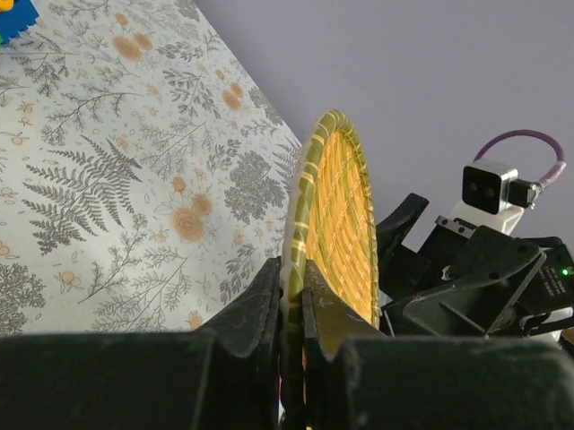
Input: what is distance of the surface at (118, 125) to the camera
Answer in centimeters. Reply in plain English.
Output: The surface at (118, 125) lies at roughly 45.9cm from the camera.
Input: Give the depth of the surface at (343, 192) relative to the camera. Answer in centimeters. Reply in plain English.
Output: The surface at (343, 192) has a depth from the camera of 21.2cm.
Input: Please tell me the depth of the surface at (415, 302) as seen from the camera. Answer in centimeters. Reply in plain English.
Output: From the viewpoint of this photo, the surface at (415, 302) is 26.4cm away.
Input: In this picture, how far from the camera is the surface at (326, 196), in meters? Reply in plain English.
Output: The surface at (326, 196) appears at a camera distance of 0.191m.
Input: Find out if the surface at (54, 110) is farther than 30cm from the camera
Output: Yes.
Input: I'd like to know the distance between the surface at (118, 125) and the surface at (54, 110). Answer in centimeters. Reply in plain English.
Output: A straight line from the surface at (118, 125) to the surface at (54, 110) would be 6.9cm long.
